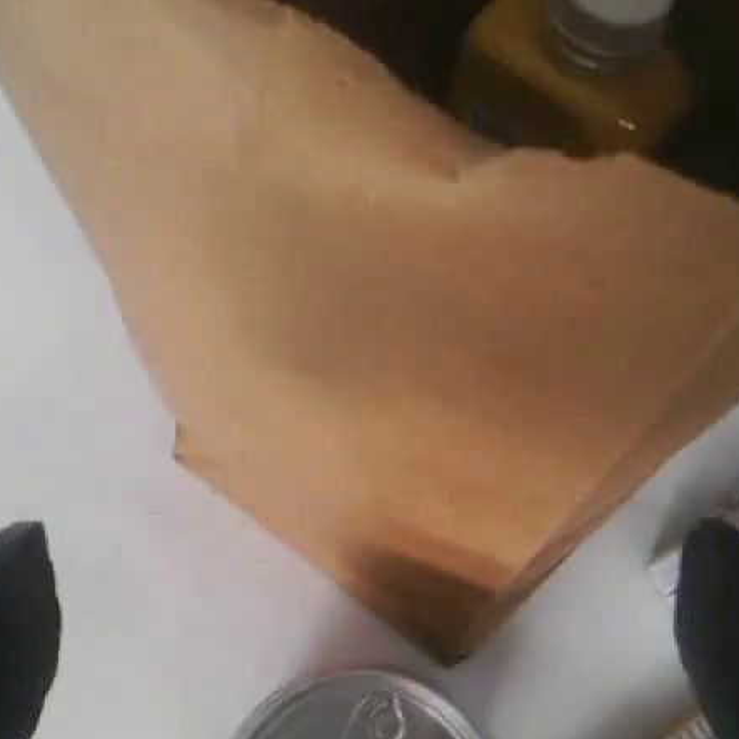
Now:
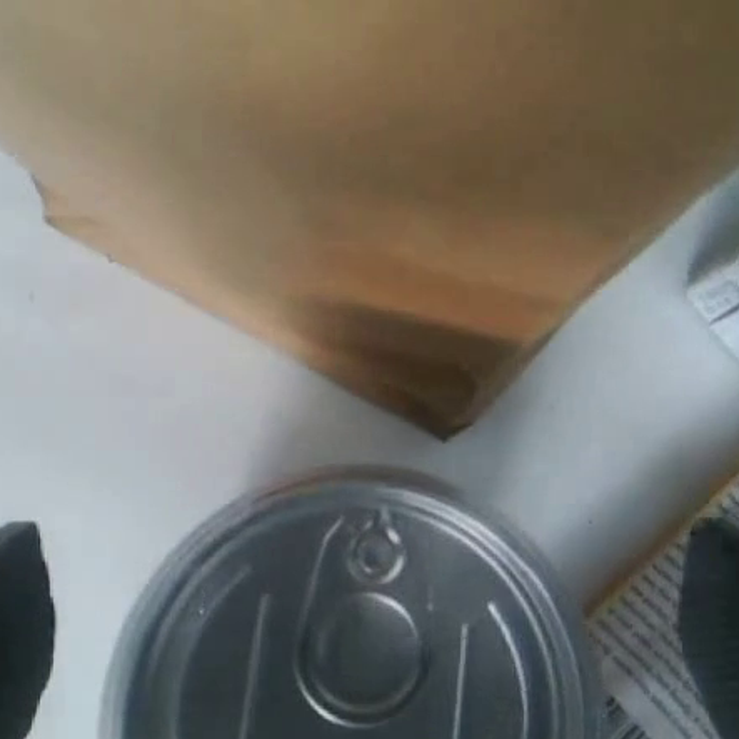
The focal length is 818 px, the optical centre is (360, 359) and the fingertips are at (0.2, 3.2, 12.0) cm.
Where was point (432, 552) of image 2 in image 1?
[422, 728]
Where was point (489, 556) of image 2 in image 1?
[457, 734]
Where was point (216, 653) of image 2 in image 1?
out of view
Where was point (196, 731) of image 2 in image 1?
out of view
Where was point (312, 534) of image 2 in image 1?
[347, 706]
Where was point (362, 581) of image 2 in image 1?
out of view
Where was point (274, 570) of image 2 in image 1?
[318, 728]
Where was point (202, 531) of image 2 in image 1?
[275, 696]
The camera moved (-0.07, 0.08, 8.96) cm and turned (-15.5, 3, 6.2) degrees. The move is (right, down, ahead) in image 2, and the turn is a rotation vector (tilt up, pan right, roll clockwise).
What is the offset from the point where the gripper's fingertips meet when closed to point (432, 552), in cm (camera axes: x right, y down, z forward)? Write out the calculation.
Match in image 1: (422, 728)
Lens distortion: small
With the camera's turn undone = (422, 728) rotated by (15.5, -3, -6.2) degrees = (401, 479)
Parallax in y = 479 - 552 = -73 px
Pixels from centre = 479 - 359 = 120 px
Depth = (focal length * move down - pixels from centre * move ahead) / parallax = (818 * 0.08 - 120 * 8.96) / (-73) = (65.44 - 1075.2) / (-73) = -1009.76 / (-73) = 13.8 cm
Right of the camera = (x - centre x) * depth / focal length = (432 - 360) * 13.8 / 818 = 1.2 cm
Down from the camera = (y - centre y) * depth / focal length = (552 - 359) * 13.8 / 818 = 3.3 cm
Offset = (right, down, depth) - fingertips = (1.2, 3.3, 13.8) - (0.2, 3.2, 12.0) = (1.0, 0.1, 1.8) cm
Between the fingers? no
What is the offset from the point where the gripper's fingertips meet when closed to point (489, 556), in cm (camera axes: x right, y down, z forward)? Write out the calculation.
Match in image 1: (457, 734)
Lens distortion: small
With the camera's turn undone = (457, 734) rotated by (15.5, -3, -6.2) degrees = (433, 480)
Parallax in y = 480 - 556 = -76 px
Pixels from centre = 480 - 359 = 121 px
Depth = (focal length * move down - pixels from centre * move ahead) / parallax = (818 * 0.08 - 121 * 8.96) / (-76) = (65.44 - 1084.16) / (-76) = -1018.72 / (-76) = 13.4 cm
Right of the camera = (x - centre x) * depth / focal length = (489 - 360) * 13.4 / 818 = 2.1 cm
Down from the camera = (y - centre y) * depth / focal length = (556 - 359) * 13.4 / 818 = 3.2 cm
Offset = (right, down, depth) - fingertips = (2.1, 3.2, 13.4) - (0.2, 3.2, 12.0) = (1.9, 0.0, 1.4) cm
Between the fingers? maybe
